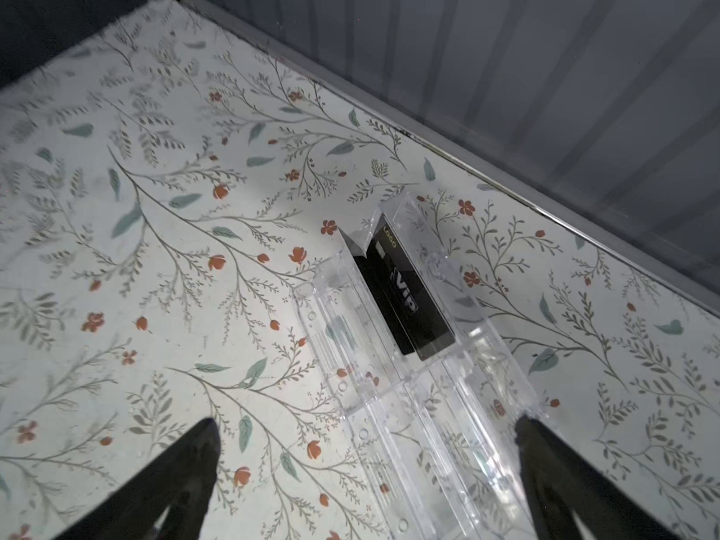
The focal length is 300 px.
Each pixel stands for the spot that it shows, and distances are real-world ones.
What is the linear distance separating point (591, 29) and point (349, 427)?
342 mm

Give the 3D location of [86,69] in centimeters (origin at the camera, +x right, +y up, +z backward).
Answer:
(-32.8, 22.4, -37.6)

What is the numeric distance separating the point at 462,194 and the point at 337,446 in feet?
0.84

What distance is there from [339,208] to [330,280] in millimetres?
76

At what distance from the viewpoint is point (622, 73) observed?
22.6cm

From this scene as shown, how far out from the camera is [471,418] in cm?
24.5

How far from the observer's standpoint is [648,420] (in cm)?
24.5

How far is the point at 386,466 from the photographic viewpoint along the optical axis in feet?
0.76

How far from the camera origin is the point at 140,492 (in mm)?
65

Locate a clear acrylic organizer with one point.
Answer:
(421, 421)

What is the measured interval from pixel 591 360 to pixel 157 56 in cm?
57.7

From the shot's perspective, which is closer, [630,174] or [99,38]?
[630,174]

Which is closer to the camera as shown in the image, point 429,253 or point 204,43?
point 429,253

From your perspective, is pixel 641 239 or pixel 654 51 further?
pixel 641 239

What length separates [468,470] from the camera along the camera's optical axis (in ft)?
0.76

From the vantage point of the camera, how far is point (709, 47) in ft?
0.62

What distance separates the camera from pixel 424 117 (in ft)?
1.20

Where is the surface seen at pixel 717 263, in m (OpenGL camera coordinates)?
(0.355, 0.006, -0.283)
